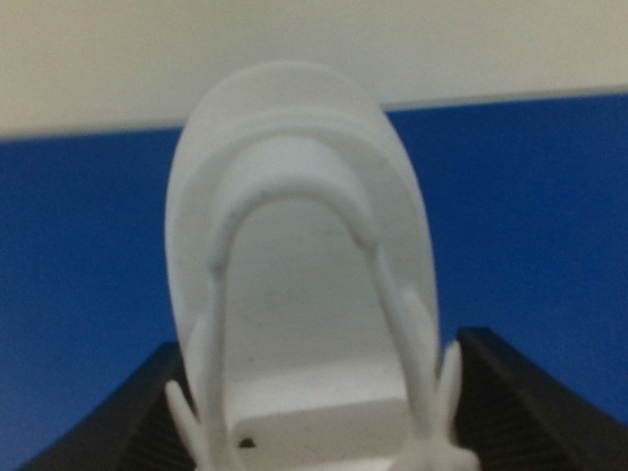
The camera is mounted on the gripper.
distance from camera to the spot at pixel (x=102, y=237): 6.2 in.
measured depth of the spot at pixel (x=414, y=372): 5.1 in.
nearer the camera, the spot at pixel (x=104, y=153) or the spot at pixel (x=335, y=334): The spot at pixel (x=335, y=334).
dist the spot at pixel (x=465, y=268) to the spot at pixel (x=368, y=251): 1.7 in.
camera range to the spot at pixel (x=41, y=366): 6.5 in.
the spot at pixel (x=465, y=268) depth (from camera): 6.5 in.
